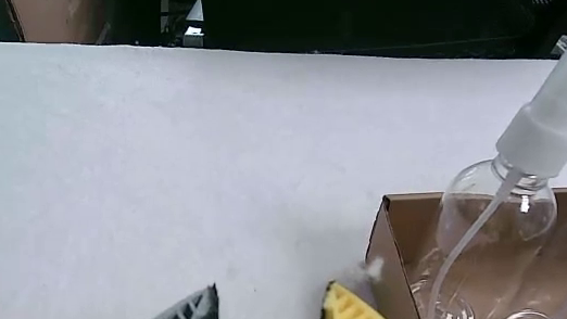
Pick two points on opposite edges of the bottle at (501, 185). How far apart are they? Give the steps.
Real size: about 3.7 cm
Edge pixels: (470, 166), (555, 217)
Size in pixels = sqrt((555 - 470)^2 + (217 - 166)^2) = 99 px
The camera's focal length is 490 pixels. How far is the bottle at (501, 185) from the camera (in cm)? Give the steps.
Depth = focal length * real size / size in pixels = 490 * 3.7 / 99 = 18.3 cm
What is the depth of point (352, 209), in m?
0.308
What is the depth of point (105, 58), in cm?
43.1
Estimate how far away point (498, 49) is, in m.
0.595
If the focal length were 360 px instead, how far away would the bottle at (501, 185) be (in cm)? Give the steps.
Depth = focal length * real size / size in pixels = 360 * 3.7 / 99 = 13.5 cm
